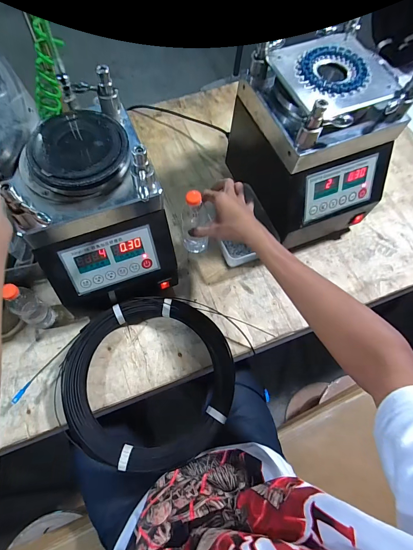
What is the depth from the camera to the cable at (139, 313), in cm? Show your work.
Edges: (151, 296), (151, 473)
Actual size across the line of sight ~ 33.3 cm
Size in pixels = 473 - 296 = 177 px
Focal length ~ 290 px
Depth = focal length * actual size / size in pixels = 290 * 33.3 / 177 = 54.6 cm
